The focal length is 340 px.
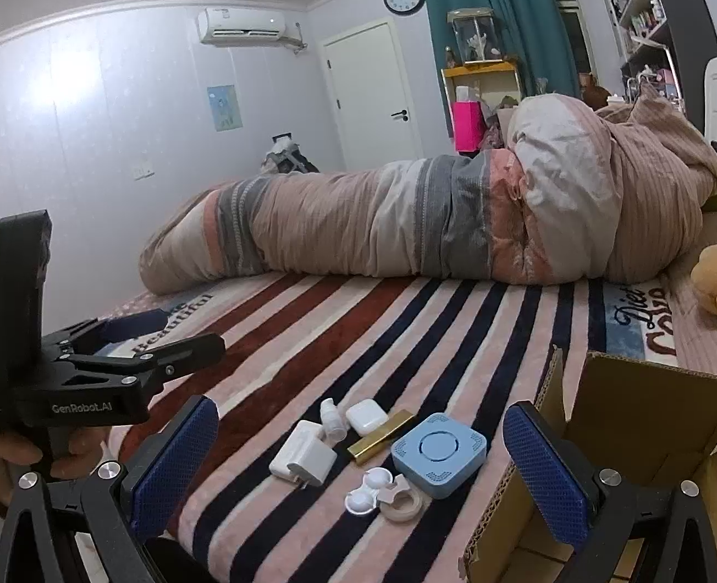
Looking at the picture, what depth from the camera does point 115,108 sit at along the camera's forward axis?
1.688 m

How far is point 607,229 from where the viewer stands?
455 mm

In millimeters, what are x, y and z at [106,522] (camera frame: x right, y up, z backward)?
(-56, -51, -46)

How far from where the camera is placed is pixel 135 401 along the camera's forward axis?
0.381 ft

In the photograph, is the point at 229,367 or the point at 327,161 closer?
the point at 229,367

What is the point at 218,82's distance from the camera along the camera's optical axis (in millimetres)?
2302

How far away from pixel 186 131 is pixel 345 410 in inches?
102.66

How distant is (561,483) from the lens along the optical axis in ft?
0.216

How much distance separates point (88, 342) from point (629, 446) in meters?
0.405

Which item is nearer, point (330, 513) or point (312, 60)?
point (330, 513)

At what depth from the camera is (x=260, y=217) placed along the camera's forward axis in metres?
0.821

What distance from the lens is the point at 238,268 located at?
93.7cm

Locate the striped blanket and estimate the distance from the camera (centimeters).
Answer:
[413,325], 59.3 centimeters

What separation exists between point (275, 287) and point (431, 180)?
463 mm

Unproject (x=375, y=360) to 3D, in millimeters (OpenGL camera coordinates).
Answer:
(27, -107, -520)

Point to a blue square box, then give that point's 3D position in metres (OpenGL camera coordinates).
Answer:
(439, 452), at (0.083, -0.165, -0.315)

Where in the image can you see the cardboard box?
(650, 424)

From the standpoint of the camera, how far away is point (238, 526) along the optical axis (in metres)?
0.284

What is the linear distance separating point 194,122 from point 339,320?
246.0 centimetres

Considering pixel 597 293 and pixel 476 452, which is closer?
pixel 476 452
